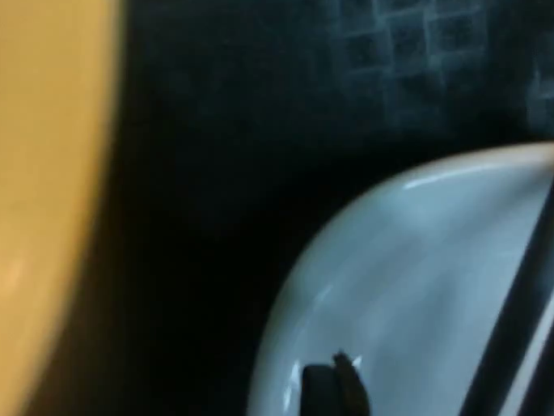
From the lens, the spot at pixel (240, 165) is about 17.2 cm away.
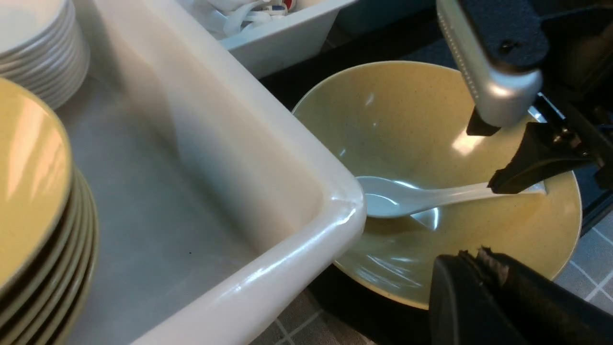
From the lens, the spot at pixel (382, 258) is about 36.0 cm away.
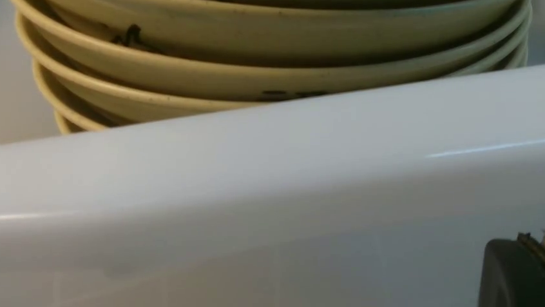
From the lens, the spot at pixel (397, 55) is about 17.5 cm away.
